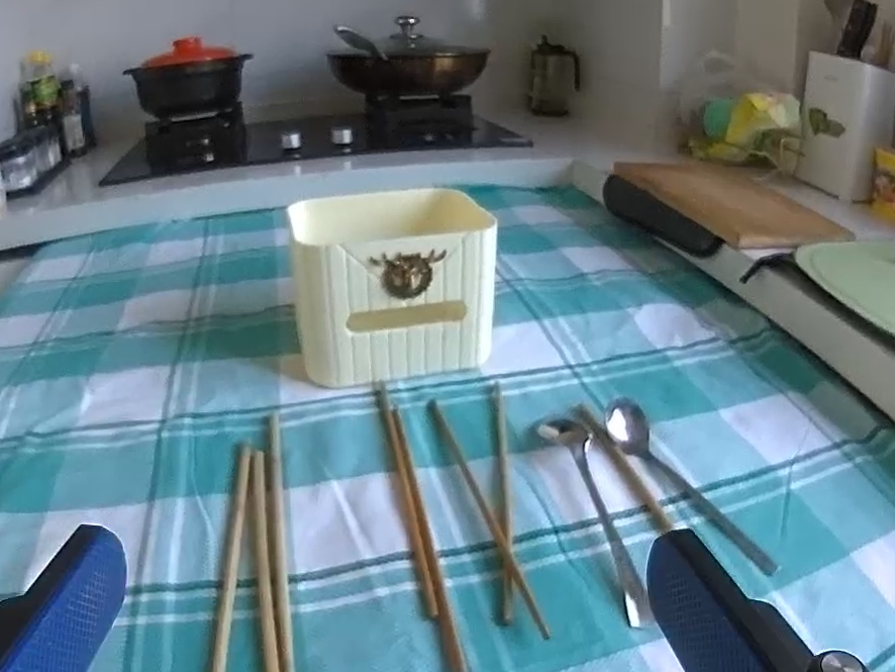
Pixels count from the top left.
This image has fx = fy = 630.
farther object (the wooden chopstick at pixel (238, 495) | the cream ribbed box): cream ribbed box
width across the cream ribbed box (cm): 15.7
